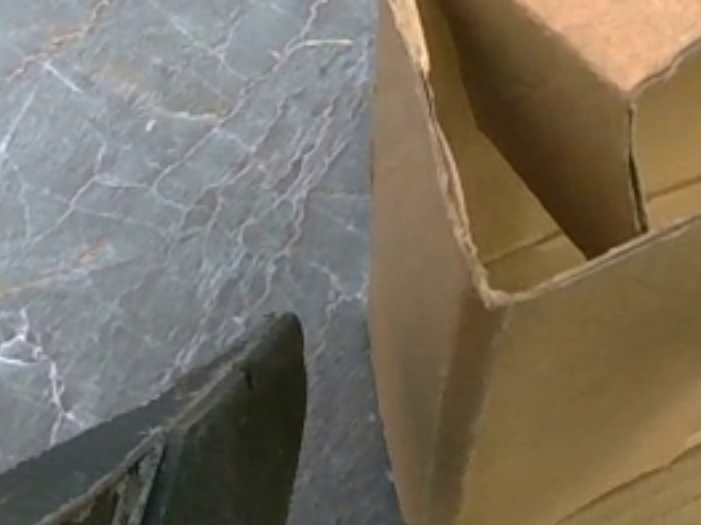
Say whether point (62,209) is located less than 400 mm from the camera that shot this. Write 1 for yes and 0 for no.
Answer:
1
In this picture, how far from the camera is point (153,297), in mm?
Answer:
Approximately 198 mm.
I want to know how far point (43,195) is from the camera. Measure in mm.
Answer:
Close to 205 mm.
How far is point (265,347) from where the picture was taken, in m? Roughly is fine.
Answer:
Approximately 0.13 m.
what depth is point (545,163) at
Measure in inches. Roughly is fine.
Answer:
5 in or so.
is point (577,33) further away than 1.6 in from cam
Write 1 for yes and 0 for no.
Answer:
1
